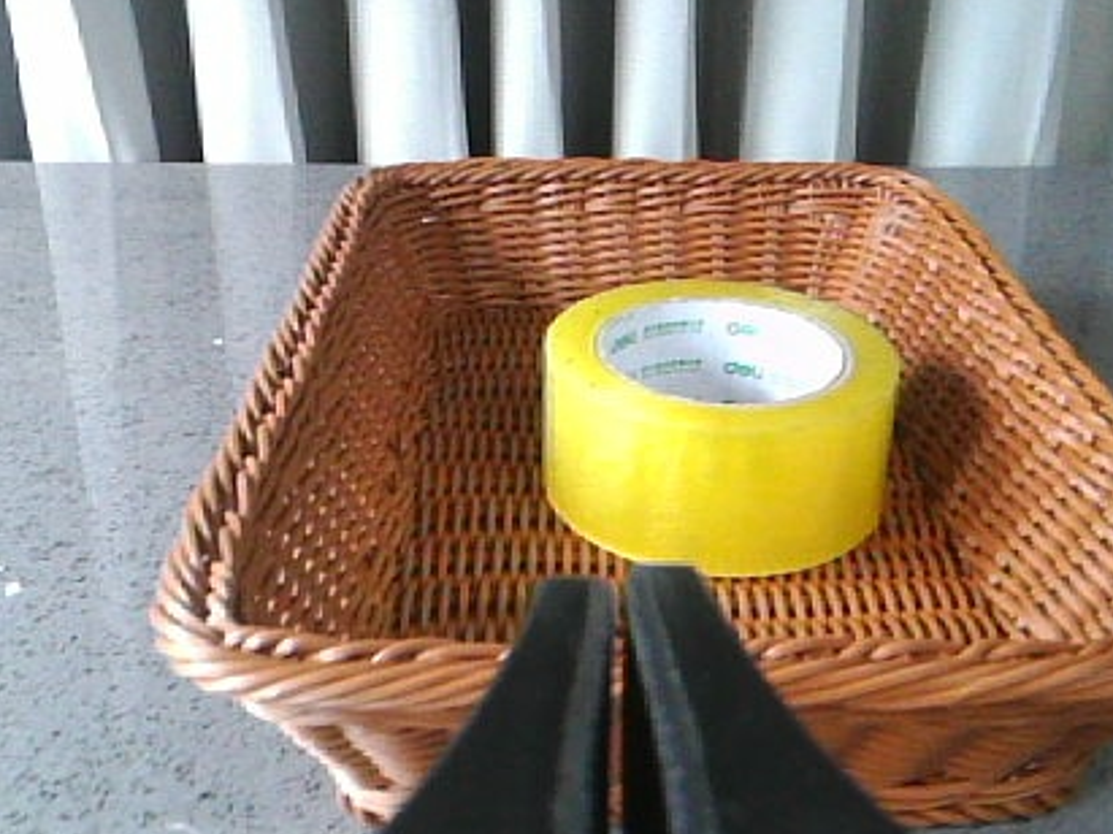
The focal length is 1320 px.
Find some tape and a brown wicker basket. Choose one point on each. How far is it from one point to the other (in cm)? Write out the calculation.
Tape: pixel (727, 445), depth ~ 36.8 cm
Brown wicker basket: pixel (1052, 594), depth ~ 35.7 cm
Gap across the image ~ 9.5 cm
Depth gap = 36.8 - 35.7 = 1.1 cm
Distance = sqrt(gap across the image**2 + depth gap**2) = sqrt(9.5**2 + 1.1**2) = 9.6 cm
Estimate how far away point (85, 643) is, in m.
0.374
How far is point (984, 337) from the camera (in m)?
0.449
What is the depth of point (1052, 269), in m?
0.653
